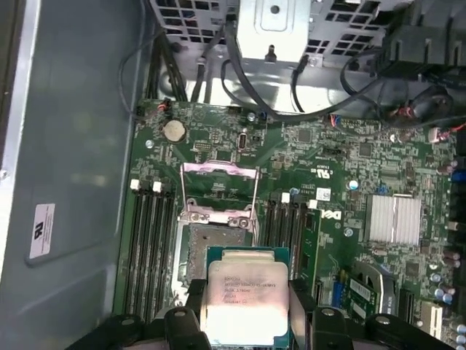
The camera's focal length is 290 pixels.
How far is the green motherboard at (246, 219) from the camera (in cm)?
26.9
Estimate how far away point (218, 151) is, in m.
0.275
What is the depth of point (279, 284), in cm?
15.4
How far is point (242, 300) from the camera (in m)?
0.153
